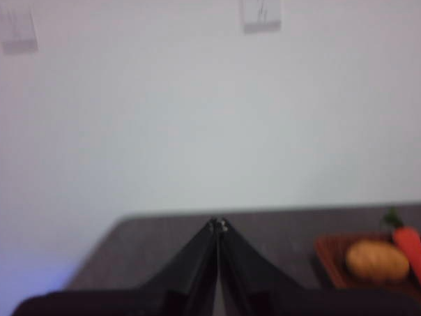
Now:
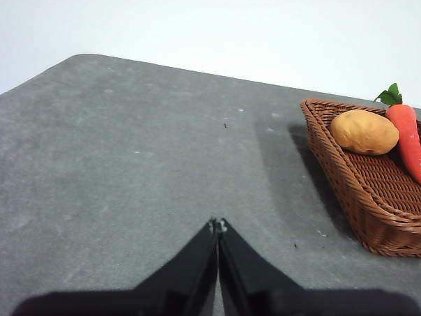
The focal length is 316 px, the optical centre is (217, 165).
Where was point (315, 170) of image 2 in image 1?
hidden
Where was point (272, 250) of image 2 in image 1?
out of view
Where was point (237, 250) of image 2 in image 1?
on the gripper
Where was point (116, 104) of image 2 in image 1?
hidden
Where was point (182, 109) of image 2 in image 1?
hidden
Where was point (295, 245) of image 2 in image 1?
out of view
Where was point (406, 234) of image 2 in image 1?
out of view
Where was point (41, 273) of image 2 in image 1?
out of view
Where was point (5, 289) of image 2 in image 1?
out of view
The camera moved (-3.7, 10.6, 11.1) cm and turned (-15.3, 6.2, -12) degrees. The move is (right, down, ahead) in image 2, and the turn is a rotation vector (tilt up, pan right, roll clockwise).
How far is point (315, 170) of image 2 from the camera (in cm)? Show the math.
In image 1: hidden, so can't triangulate
Depth ~ 43.3 cm
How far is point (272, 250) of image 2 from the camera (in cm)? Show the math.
In image 1: out of view, so can't triangulate
Depth ~ 29.4 cm
